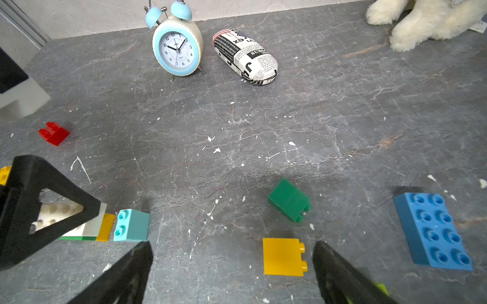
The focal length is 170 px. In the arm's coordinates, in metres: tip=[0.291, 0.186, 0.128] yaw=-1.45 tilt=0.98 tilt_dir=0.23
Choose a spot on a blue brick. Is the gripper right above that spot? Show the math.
Blue brick: pixel (432, 231)
Where the gripper would land: (251, 252)
Offset right in the picture: about 0.174 m
Offset up in the picture: about 0.017 m
Picture right, in the arm's axes = (cos(yaw), sin(yaw)) = (cos(-1.45), sin(-1.45)) = (0.121, -0.993)
Picture up, in the arm's axes = (-sin(yaw), cos(yaw)) = (0.993, 0.121)
Move = offset right * picture right + offset up * picture up = 0.174 * (0.121, -0.993) + 0.017 * (0.993, 0.121) = (0.038, -0.171) m
Target = tip + move = (0.291, 0.186) + (0.038, -0.171) = (0.329, 0.015) m
Distance to move = sqrt(0.038^2 + (-0.171)^2) = 0.175 m
Lined up (within 0.02 m)? 0.175 >= 0.02, so no
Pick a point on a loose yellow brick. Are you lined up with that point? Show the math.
Loose yellow brick: pixel (282, 256)
Where the gripper would land: (251, 252)
Offset right in the picture: about 0.034 m
Offset up in the picture: about -0.004 m
Picture right, in the arm's axes = (cos(yaw), sin(yaw)) = (cos(-1.45), sin(-1.45)) = (0.121, -0.993)
Picture up, in the arm's axes = (-sin(yaw), cos(yaw)) = (0.993, 0.121)
Move = offset right * picture right + offset up * picture up = 0.034 * (0.121, -0.993) + (-0.004) * (0.993, 0.121) = (0.000, -0.034) m
Target = tip + move = (0.291, 0.186) + (0.000, -0.034) = (0.291, 0.152) m
Distance to move = sqrt(0.000^2 + (-0.034)^2) = 0.034 m
Lined up (within 0.02 m)? 0.034 >= 0.02, so no
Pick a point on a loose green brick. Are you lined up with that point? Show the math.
Loose green brick: pixel (289, 201)
Where the gripper would land: (251, 252)
Offset right in the picture: about 0.048 m
Offset up in the picture: about 0.050 m
Picture right, in the arm's axes = (cos(yaw), sin(yaw)) = (cos(-1.45), sin(-1.45)) = (0.121, -0.993)
Picture up, in the arm's axes = (-sin(yaw), cos(yaw)) = (0.993, 0.121)
Move = offset right * picture right + offset up * picture up = 0.048 * (0.121, -0.993) + 0.050 * (0.993, 0.121) = (0.055, -0.042) m
Target = tip + move = (0.291, 0.186) + (0.055, -0.042) = (0.346, 0.144) m
Distance to move = sqrt(0.055^2 + (-0.042)^2) = 0.069 m
Lined up (within 0.02 m)? 0.069 >= 0.02, so no
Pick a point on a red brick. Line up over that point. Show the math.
Red brick: pixel (54, 132)
Where the gripper would land: (251, 252)
Offset right in the picture: about -0.348 m
Offset up in the picture: about 0.174 m
Picture right, in the arm's axes = (cos(yaw), sin(yaw)) = (cos(-1.45), sin(-1.45)) = (0.121, -0.993)
Picture up, in the arm's axes = (-sin(yaw), cos(yaw)) = (0.993, 0.121)
Move = offset right * picture right + offset up * picture up = -0.348 * (0.121, -0.993) + 0.174 * (0.993, 0.121) = (0.131, 0.367) m
Target = tip + move = (0.291, 0.186) + (0.131, 0.367) = (0.422, 0.553) m
Distance to move = sqrt(0.131^2 + 0.367^2) = 0.390 m
Lined up already (within 0.02 m)? 0.390 >= 0.02, so no
